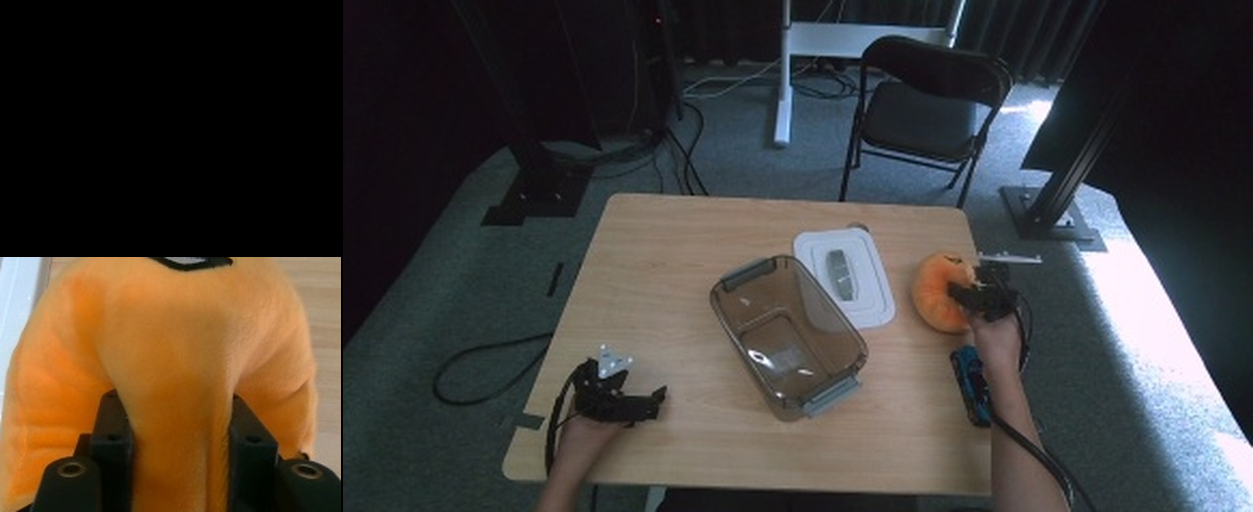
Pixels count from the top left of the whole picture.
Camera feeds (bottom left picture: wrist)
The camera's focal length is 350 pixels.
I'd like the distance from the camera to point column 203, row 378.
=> About 87 mm from the camera.
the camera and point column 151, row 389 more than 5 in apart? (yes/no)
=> No
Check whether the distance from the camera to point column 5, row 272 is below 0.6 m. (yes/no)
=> Yes
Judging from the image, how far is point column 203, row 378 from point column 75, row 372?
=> I get 43 mm.
